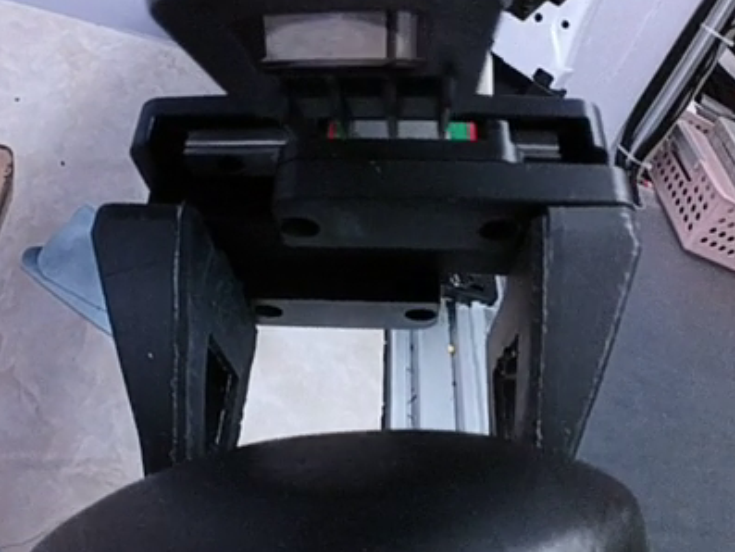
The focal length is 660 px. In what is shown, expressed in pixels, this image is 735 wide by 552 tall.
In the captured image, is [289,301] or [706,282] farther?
[706,282]

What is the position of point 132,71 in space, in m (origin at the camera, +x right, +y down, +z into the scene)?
(-0.202, -0.176, 0.520)

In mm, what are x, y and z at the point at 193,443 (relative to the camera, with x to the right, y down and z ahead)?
(-32, 31, 116)

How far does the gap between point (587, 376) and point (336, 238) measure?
5.4 cm

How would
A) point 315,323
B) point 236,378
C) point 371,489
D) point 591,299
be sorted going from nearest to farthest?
point 371,489
point 591,299
point 236,378
point 315,323

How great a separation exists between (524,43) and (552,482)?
1.182 feet

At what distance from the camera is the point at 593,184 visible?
0.376 feet

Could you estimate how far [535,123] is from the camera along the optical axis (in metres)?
0.126

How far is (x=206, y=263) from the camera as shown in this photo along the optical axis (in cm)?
12.9

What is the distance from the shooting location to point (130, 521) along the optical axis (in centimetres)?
6.5

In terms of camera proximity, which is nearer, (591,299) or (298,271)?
(591,299)

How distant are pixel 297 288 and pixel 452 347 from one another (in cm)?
28.7

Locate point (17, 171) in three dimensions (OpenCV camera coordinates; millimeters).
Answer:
(-233, -69, 391)

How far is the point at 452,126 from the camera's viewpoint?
0.124 metres

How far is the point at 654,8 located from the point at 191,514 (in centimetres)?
70.7

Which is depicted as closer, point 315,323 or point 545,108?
point 545,108

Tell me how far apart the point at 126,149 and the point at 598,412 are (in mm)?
386

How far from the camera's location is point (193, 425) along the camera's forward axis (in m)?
0.115

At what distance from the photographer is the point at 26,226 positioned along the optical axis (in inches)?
14.28

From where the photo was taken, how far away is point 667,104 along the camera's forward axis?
0.668m

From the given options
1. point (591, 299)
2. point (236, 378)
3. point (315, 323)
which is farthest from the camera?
point (315, 323)

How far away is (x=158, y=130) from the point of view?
0.131 m
